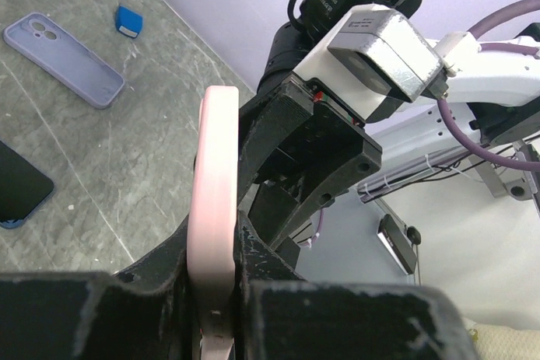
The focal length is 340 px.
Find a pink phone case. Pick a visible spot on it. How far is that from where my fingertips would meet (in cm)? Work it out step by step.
Where the fingertips would meet: pixel (221, 215), depth: about 14.9 cm
Pink phone case: pixel (212, 165), depth: about 9.9 cm
Ahead = object depth - fingertip depth = 9.9 - 14.9 = -5.0 cm
Right of the fingertips: about 0.0 cm
Down from the fingertips: about -2.0 cm
Total distance = sqrt(ahead^2 + right^2 + down^2) = sqrt((-5.0)^2 + 0.0^2 + (-2.0)^2) = 5.4 cm
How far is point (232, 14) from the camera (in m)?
0.722
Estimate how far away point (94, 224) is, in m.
0.402
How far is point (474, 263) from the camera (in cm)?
116.4
